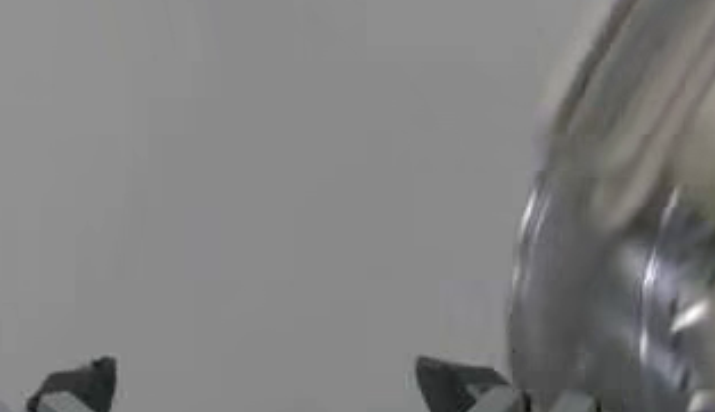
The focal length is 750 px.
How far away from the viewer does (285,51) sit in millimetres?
564

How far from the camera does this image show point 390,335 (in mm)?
605

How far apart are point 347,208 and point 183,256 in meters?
0.13

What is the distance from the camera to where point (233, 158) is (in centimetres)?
56.8

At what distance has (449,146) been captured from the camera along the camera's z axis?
23.37 inches

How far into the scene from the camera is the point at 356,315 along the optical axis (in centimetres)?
59.9

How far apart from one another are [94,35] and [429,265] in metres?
0.31

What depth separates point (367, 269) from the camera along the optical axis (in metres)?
0.60

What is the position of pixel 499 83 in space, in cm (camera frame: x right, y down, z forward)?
(10.4, -9.4, 59.4)

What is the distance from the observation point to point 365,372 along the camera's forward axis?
0.61 metres

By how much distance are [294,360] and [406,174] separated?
17.1 cm

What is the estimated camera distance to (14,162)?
0.54m

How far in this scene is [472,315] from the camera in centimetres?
61.3

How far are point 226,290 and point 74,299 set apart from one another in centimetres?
12.1

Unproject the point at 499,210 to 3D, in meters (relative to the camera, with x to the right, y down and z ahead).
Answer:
(0.106, 0.003, 0.606)

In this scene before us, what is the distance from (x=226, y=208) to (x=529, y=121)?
241 mm

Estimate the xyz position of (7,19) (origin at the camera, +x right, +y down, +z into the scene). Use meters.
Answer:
(-0.266, -0.142, 0.532)

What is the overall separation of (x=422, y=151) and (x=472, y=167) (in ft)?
0.13
